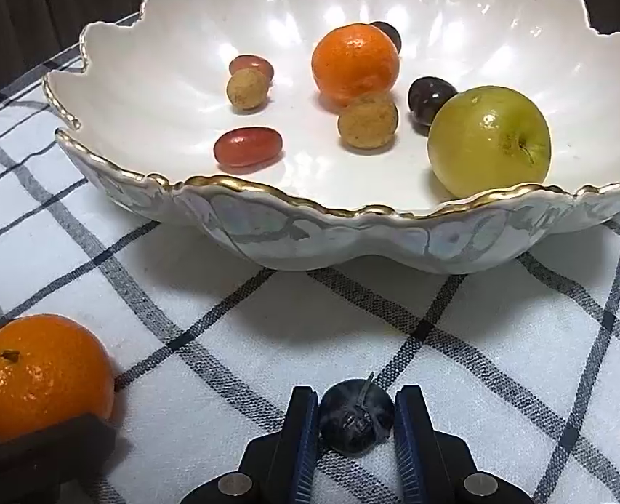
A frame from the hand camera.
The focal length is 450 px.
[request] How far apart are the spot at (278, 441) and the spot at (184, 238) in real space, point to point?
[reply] 109 mm.
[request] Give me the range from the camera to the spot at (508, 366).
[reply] 130 mm.
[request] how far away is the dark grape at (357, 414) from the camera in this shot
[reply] 115 mm.
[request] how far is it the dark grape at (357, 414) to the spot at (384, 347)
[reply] 32 mm.
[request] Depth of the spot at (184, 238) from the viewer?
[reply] 182 mm.
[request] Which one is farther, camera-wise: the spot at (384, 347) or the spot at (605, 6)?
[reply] The spot at (605, 6).
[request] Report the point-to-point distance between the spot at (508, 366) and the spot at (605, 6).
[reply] 669 mm.
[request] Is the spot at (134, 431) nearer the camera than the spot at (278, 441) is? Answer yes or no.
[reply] No.
